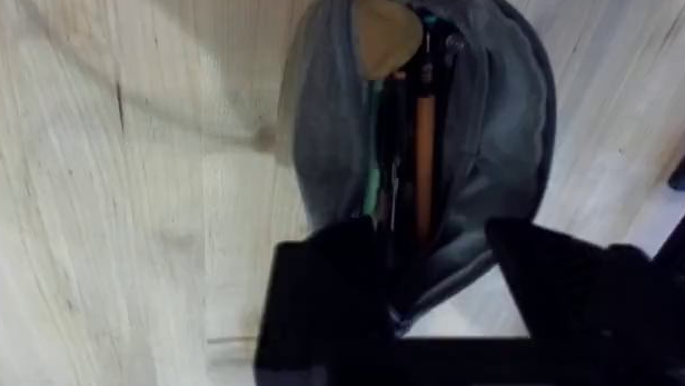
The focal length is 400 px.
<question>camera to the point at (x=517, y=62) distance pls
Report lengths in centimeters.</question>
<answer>17.8 cm.</answer>
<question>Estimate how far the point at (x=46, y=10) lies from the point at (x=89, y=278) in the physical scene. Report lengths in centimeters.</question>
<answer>18.6 cm.</answer>
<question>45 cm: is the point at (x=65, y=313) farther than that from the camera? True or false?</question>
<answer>False.</answer>
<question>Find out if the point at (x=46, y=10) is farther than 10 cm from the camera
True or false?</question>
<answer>True.</answer>
